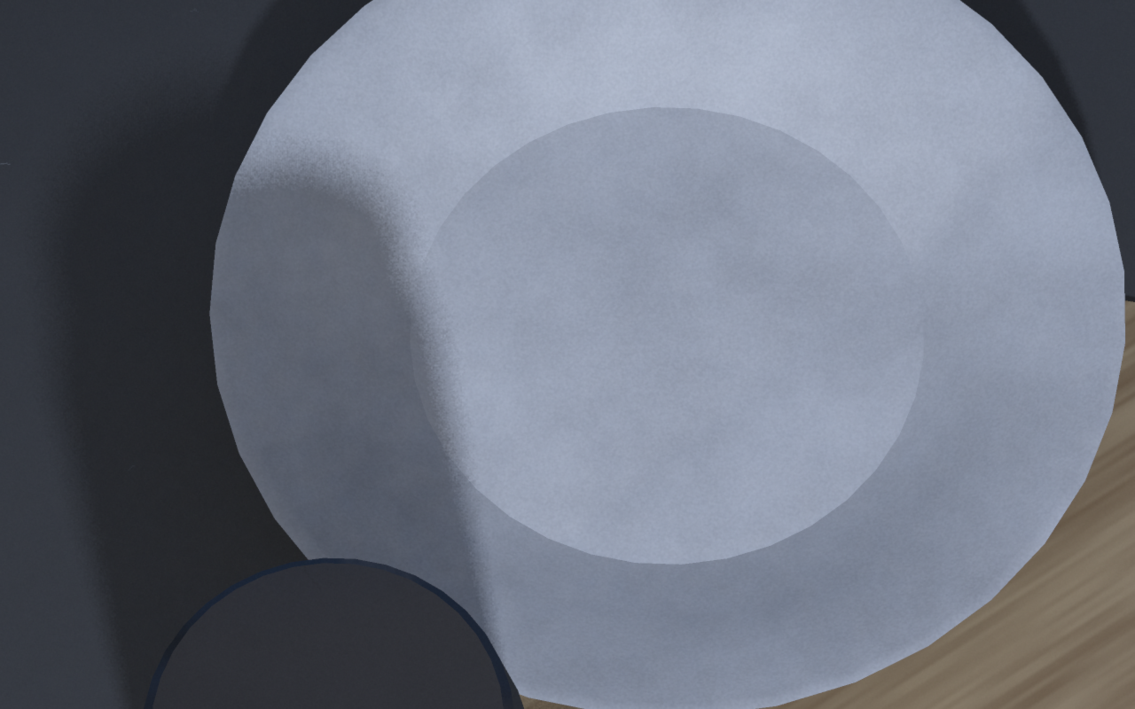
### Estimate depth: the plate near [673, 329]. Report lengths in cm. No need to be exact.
104 cm

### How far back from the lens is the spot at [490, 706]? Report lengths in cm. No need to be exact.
88 cm

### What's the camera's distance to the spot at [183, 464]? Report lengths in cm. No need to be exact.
104 cm

